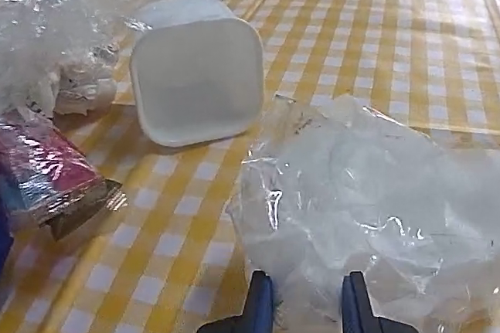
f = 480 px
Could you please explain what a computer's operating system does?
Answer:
It manages the computer's hardware and lets other programs run.
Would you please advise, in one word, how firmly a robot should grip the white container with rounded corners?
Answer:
Gently
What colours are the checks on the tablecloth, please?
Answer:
Yellow and white
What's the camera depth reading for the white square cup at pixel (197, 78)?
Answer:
about 8.3 inches
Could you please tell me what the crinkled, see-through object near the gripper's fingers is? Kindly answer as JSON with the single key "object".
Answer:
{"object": "plastic bag"}
